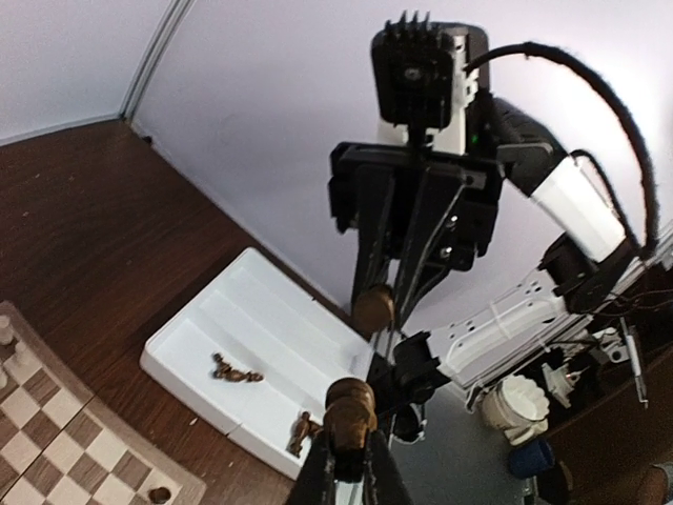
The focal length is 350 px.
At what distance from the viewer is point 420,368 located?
1.544 ft

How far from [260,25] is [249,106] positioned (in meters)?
0.16

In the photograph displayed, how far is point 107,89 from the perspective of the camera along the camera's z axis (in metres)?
0.55

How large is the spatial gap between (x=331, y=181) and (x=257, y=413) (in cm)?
32.5

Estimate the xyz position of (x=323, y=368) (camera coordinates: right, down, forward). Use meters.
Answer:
(-0.036, 0.165, 0.535)

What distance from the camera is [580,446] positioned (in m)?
2.13

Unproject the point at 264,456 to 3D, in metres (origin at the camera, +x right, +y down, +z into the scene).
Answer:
(-0.095, 0.223, 0.361)

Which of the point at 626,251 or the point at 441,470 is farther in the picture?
the point at 441,470

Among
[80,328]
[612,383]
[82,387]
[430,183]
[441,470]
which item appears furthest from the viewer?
[612,383]

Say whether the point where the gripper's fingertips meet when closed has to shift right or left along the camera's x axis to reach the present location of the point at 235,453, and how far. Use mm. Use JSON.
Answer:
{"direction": "left", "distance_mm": 129}

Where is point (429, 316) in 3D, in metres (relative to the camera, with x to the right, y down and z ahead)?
(0.178, 0.114, 0.737)

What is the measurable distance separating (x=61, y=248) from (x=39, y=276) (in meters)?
0.06

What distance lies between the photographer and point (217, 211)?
2.064 feet

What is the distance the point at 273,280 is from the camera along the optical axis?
57.2 centimetres

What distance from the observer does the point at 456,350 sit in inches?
17.86

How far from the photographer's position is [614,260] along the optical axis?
338mm

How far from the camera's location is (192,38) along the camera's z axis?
1.895 ft

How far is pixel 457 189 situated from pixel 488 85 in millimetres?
124

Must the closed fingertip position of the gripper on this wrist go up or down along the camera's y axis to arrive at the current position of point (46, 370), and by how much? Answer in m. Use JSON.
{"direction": "down", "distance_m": 0.051}

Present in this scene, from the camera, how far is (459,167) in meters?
0.18

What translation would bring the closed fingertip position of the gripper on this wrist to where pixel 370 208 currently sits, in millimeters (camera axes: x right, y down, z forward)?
(11, -79, 77)

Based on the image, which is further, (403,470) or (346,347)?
(346,347)

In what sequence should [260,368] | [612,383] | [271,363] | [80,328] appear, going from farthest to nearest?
[612,383]
[271,363]
[260,368]
[80,328]

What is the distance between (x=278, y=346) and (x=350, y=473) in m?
0.44

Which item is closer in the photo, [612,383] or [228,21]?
[228,21]

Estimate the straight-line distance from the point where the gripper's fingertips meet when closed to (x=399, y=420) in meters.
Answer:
0.52

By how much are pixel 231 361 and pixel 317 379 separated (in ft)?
0.45
